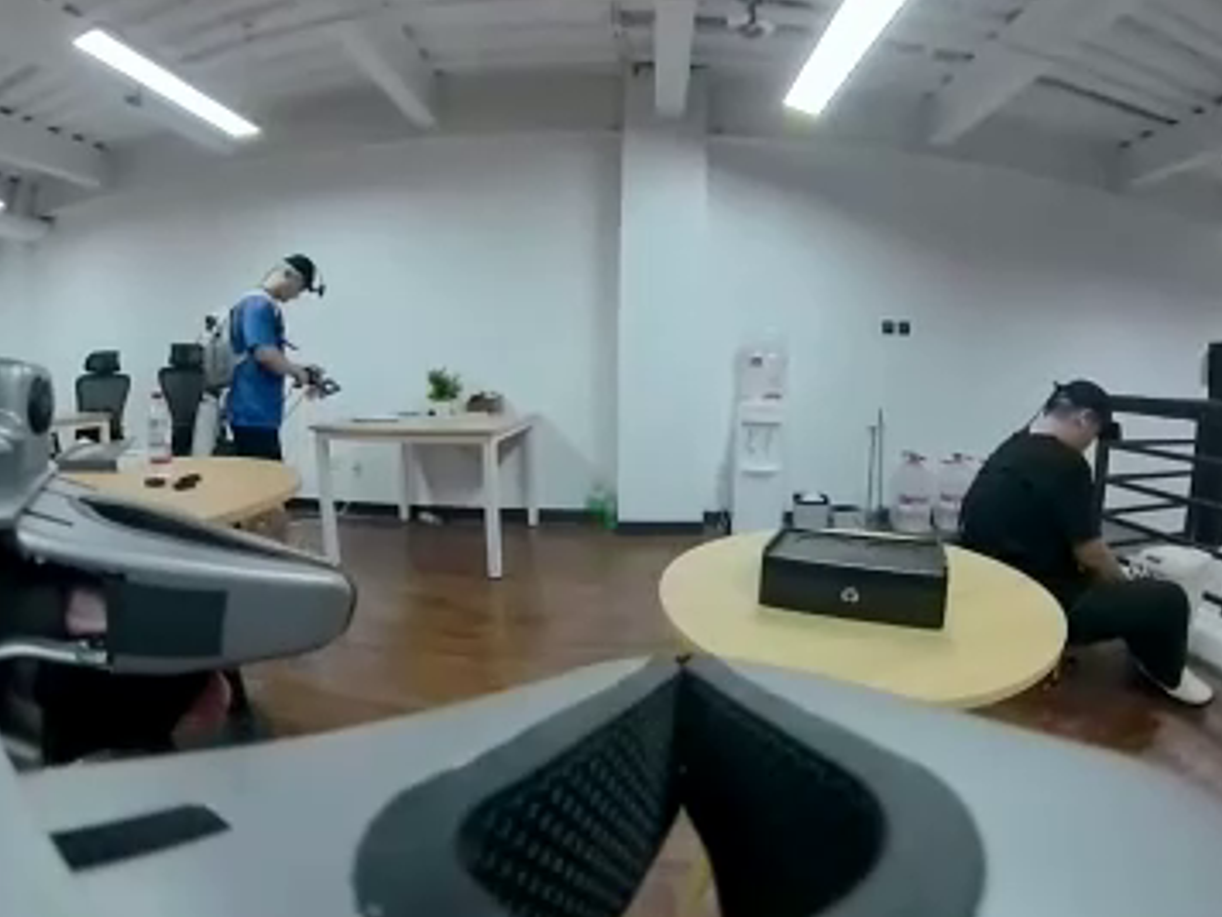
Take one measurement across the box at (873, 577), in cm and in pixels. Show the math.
Physical size ≈ 23.7 cm
Edge pixels: (759, 568), (944, 584)
Size in pixels = √((944 - 759)² + (584 - 568)²) = 186 px
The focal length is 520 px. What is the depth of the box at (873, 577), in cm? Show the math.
Distance from the camera = focal length × physical size / size in pixels = 520 × 23.7 / 186 = 66.3 cm
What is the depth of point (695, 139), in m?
2.998
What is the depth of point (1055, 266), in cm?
323.3
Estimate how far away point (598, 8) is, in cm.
232.8
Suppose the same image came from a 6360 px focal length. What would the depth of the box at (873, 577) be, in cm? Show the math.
Distance from the camera = focal length × physical size / size in pixels = 6360 × 23.7 / 186 = 810.4 cm
